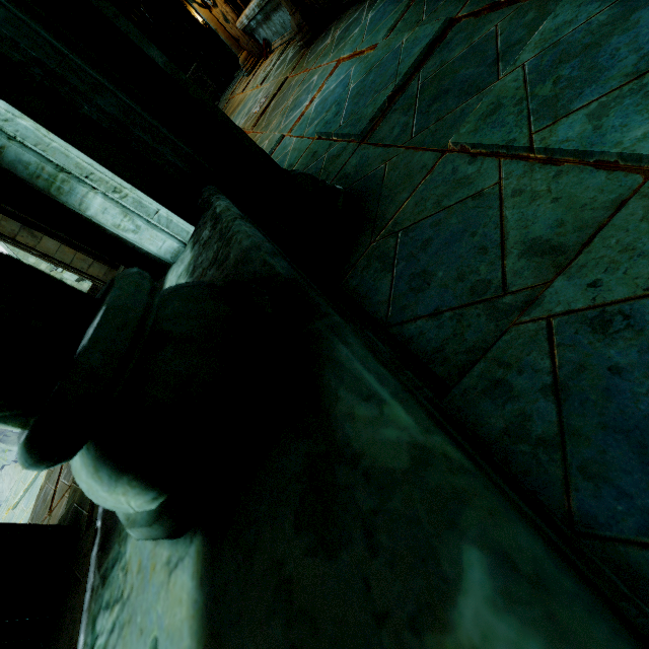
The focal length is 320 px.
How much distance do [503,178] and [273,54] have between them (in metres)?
7.83

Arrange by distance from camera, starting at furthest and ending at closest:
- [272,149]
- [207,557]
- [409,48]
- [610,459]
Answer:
[272,149]
[409,48]
[610,459]
[207,557]

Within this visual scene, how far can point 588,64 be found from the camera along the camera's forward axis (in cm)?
126

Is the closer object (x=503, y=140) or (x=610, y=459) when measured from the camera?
(x=610, y=459)

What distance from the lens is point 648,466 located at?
70 cm

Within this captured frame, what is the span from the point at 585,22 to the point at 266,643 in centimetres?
221

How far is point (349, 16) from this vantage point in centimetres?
416

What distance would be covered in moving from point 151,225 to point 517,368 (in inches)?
50.5

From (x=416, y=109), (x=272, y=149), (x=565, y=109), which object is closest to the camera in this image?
(x=565, y=109)

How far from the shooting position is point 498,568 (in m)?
0.21

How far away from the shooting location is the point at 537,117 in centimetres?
132

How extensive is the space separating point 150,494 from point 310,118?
3983mm

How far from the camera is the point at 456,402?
104 cm

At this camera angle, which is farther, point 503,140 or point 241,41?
point 241,41

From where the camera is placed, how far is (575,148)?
1.14m

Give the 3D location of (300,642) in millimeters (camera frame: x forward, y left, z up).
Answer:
(274, 20, -268)

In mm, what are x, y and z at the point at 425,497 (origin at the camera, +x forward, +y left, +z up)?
(258, -80, -137)

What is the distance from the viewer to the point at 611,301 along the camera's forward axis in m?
0.87

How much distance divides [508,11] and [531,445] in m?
2.43

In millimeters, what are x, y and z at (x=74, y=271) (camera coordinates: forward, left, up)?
(8695, 6698, 1427)

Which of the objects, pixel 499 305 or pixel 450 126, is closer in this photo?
pixel 499 305

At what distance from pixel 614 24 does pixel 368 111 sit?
58.5 inches

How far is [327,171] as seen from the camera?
258 centimetres
